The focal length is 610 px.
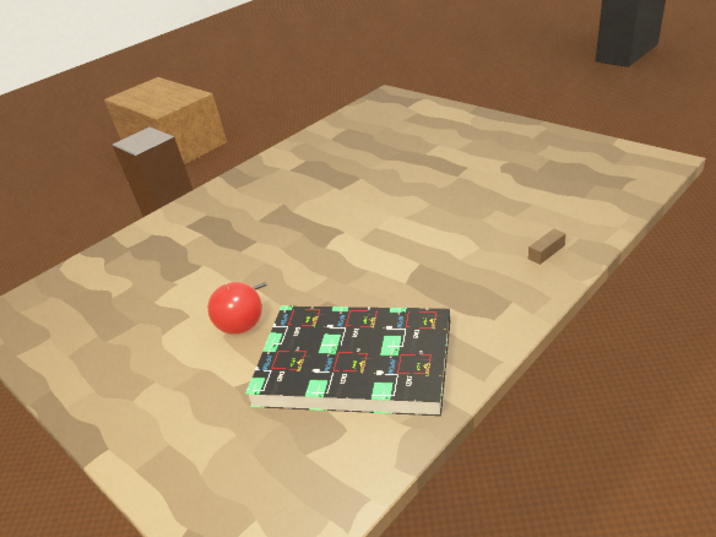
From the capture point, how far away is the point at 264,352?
833mm

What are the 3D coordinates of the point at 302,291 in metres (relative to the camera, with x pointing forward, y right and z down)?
(0.970, -0.088, 0.036)

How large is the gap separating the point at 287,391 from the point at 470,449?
1.012 meters

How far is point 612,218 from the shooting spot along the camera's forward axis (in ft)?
3.312

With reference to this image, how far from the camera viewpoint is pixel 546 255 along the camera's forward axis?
94.1cm

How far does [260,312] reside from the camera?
0.896m

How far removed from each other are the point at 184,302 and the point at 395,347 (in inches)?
14.86

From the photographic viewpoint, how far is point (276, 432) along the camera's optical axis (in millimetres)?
755

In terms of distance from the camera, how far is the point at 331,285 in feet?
3.191

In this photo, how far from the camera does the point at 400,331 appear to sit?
2.716 ft

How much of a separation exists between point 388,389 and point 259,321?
265 millimetres

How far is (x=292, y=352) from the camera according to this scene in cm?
82.5

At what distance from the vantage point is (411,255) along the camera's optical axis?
1005 mm

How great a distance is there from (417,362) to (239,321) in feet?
0.864

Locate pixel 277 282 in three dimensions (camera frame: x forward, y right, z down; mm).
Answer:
(997, -129, 23)

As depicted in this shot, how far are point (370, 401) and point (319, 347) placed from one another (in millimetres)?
118

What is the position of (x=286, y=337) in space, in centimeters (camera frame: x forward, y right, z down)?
(85.0, -9.9, 9.6)
